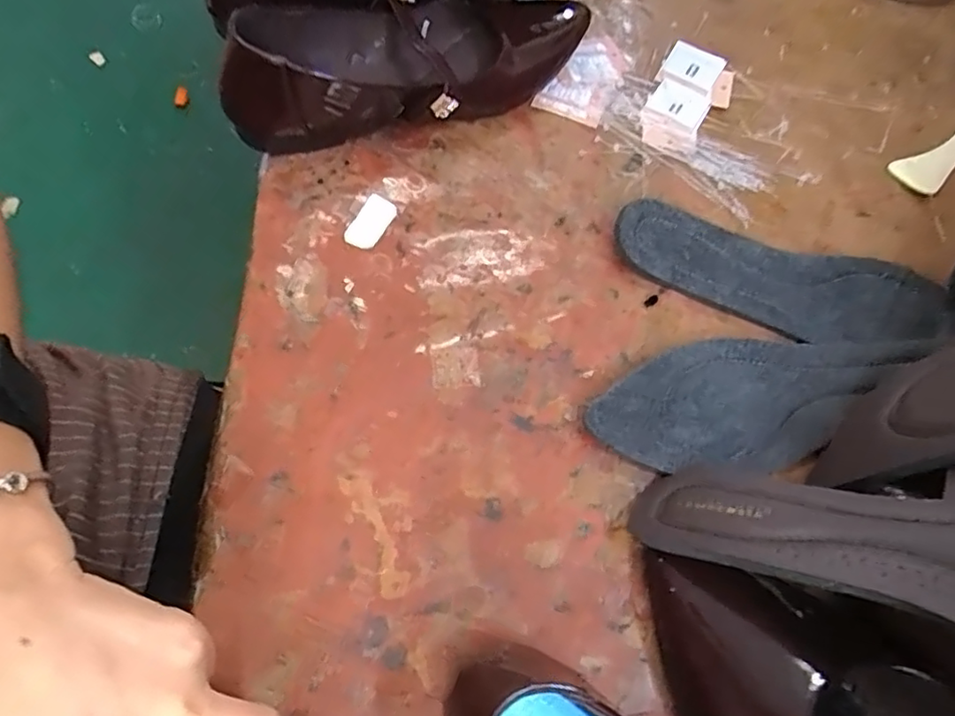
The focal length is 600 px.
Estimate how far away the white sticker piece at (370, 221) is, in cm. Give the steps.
Opposite edges: (386, 199), (353, 246)
Real size ≈ 3.6 cm
Size in pixels = √((386 - 353)² + (246 - 199)²) = 57 px
Depth = focal length × real size / size in pixels = 600 × 3.6 / 57 = 37.9 cm
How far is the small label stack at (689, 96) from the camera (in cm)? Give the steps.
Opposite edges: (703, 50), (661, 150)
Real size ≈ 8.0 cm
Size in pixels = √((703 - 661)² + (150 - 50)²) = 108 px
Depth = focal length × real size / size in pixels = 600 × 8.0 / 108 = 44.4 cm
